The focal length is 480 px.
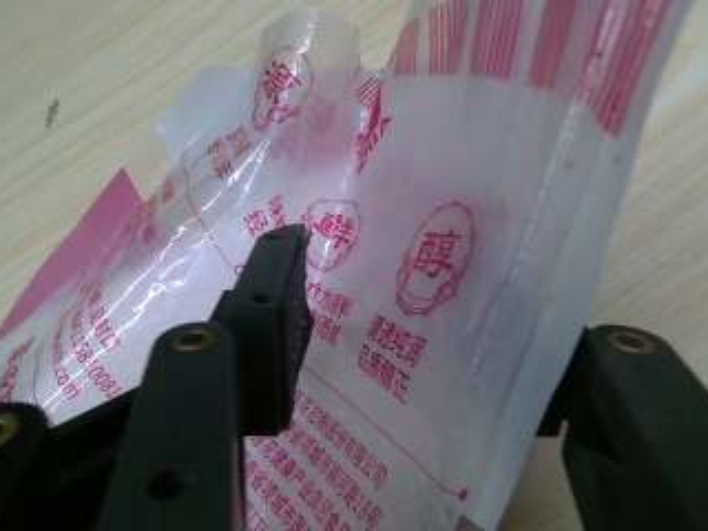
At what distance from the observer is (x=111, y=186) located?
17.8 centimetres

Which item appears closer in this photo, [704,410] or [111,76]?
[704,410]

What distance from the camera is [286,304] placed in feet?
0.260

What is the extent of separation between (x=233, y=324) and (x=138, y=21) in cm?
20.2

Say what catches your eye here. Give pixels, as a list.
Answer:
- pink-and-clear packet (412,277)

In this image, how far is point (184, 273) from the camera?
13.5 centimetres

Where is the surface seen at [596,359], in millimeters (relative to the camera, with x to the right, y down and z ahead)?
(36, 14, 71)

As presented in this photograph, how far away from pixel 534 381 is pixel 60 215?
0.180 metres

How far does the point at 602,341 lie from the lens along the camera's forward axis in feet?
0.242

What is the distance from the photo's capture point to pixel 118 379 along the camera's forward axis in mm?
124

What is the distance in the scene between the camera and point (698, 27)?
5.12 inches

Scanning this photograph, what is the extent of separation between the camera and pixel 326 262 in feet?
0.379

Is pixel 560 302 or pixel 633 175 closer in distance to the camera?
pixel 560 302

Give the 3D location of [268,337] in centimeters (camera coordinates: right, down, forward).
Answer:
(-1.3, 1.1, 7.6)

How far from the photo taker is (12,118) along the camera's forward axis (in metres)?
0.218

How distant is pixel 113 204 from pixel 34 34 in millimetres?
140

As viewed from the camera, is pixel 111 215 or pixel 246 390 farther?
pixel 111 215

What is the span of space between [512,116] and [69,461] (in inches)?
3.48
